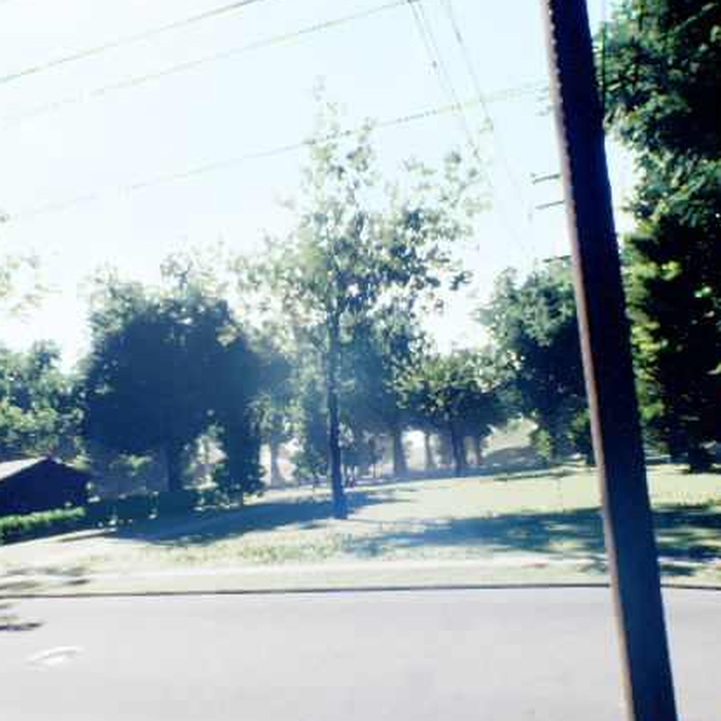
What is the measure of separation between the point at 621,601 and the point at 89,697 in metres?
9.19

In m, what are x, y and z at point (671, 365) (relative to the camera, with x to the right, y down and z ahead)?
(24.63, 0.71, 44.73)

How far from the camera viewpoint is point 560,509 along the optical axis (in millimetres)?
27131

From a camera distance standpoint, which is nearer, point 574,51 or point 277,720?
point 574,51

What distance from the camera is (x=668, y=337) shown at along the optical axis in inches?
1807

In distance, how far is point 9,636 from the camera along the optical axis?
12.6 meters

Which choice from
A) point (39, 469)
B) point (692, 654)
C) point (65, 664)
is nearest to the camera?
point (692, 654)

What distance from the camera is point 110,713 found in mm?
7653

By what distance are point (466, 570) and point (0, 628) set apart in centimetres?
1244

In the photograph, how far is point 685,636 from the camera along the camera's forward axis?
8.55 metres

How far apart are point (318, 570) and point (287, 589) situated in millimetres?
2255

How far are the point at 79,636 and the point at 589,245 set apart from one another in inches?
545

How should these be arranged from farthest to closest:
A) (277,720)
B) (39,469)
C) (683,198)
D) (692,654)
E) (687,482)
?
(39,469) → (683,198) → (687,482) → (692,654) → (277,720)

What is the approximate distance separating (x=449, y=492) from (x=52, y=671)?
4012 cm

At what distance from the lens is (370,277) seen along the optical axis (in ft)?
123

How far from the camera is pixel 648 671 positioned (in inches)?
96.2

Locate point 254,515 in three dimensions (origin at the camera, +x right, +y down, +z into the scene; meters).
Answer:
(-8.58, 12.65, 43.46)

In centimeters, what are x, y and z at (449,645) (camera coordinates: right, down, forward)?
(156, 503, 919)

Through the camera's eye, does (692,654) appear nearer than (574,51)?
No

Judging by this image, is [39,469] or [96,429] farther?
[96,429]

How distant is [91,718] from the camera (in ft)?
24.7

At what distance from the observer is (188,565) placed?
68.8ft

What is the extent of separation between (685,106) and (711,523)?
18.0 metres
